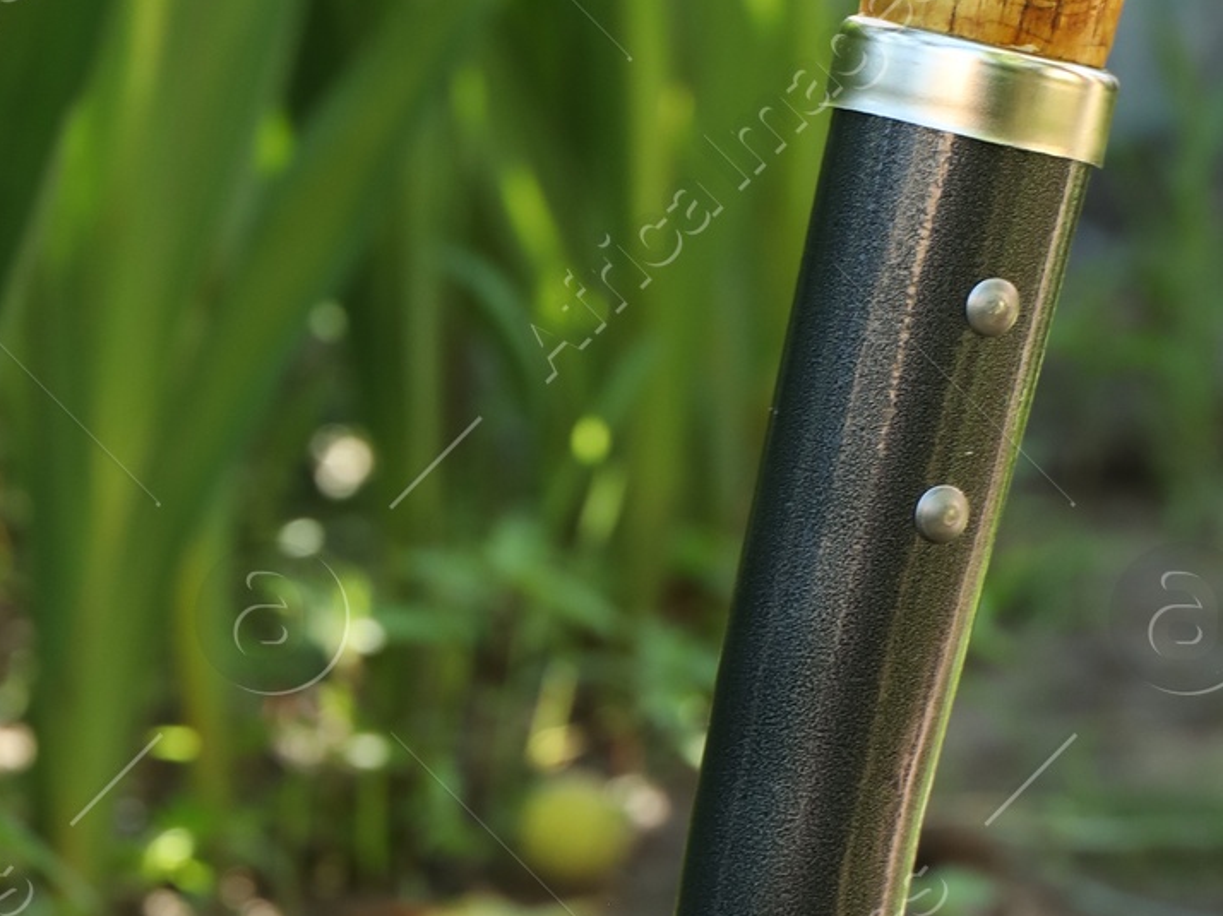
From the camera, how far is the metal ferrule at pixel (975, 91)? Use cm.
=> roughly 60.8 centimetres
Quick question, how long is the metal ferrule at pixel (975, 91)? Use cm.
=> roughly 3.7 centimetres
